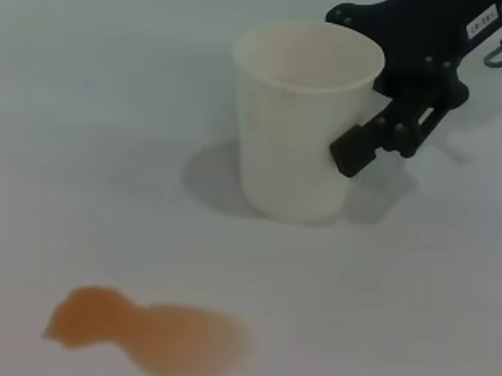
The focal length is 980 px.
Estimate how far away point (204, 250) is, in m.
0.459
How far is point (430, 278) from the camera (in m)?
0.452
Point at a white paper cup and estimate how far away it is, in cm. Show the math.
Pixel: (292, 179)
Edge pixels: (309, 21), (309, 221)
Size in pixels = 221 - 21 = 200 px
True size ≈ 10.0 cm
Depth = focal length * true size / size in pixels = 980 * 10.0 / 200 = 49.0 cm
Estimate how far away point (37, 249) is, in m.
0.452
